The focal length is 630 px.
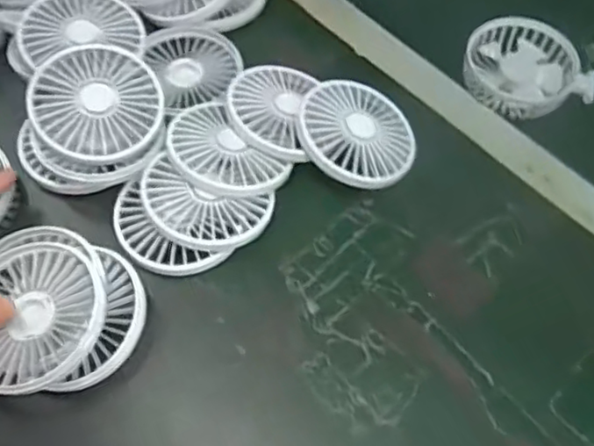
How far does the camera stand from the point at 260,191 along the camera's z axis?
1.398ft

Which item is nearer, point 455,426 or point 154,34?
point 455,426

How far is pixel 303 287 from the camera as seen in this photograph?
0.41 m

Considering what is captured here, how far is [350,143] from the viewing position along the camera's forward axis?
43.5 cm

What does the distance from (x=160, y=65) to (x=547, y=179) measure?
309 millimetres

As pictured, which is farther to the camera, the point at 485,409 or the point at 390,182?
the point at 390,182

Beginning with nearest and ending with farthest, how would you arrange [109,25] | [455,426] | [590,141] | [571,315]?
[455,426] → [571,315] → [109,25] → [590,141]

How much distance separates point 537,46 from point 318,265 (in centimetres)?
29.0

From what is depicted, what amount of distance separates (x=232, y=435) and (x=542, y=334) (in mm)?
204

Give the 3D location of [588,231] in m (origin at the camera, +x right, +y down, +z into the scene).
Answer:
(0.201, 0.006, 0.435)

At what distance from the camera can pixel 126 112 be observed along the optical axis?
43.6 centimetres

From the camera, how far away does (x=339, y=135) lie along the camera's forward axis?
0.44 m

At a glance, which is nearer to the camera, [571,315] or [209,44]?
[571,315]

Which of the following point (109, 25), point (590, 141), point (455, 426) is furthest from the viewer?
point (590, 141)

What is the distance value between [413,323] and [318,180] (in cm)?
12.0

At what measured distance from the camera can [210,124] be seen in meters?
0.45

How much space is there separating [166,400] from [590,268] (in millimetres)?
288

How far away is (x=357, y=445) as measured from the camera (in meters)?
0.37

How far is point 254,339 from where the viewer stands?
0.40 m

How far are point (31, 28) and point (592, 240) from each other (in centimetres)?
42.6

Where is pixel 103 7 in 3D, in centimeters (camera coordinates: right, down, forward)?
(-14.4, -16.1, 47.6)

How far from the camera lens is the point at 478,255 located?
42.9 cm

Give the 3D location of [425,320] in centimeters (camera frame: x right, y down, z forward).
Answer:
(8.3, 6.2, 40.5)
